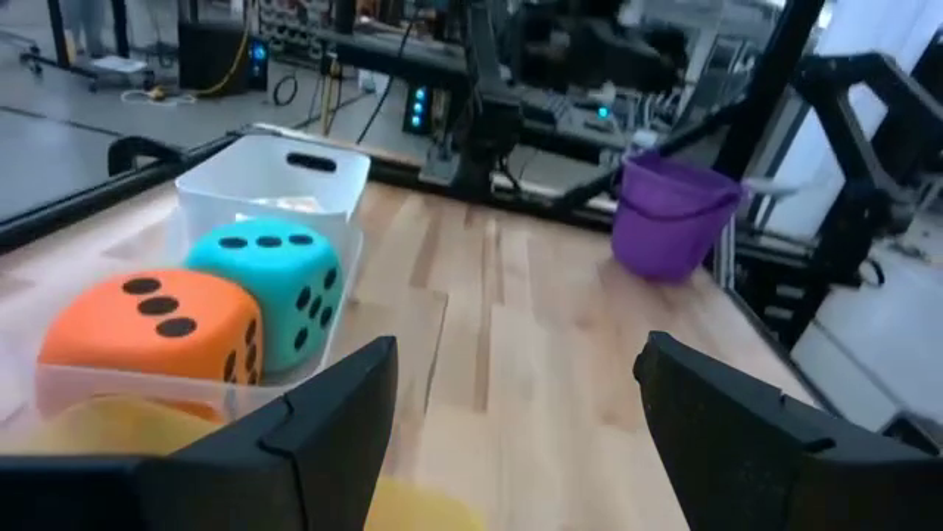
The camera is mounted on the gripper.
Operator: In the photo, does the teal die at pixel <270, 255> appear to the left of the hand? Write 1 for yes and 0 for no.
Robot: 1
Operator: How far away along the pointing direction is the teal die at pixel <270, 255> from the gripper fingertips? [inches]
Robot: 7.6
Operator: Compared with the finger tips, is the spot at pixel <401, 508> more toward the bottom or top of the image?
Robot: bottom
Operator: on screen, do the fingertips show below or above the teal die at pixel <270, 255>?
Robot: below
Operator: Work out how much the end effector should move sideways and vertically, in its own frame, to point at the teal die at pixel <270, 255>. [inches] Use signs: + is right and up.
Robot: (-5.6, -1.6)
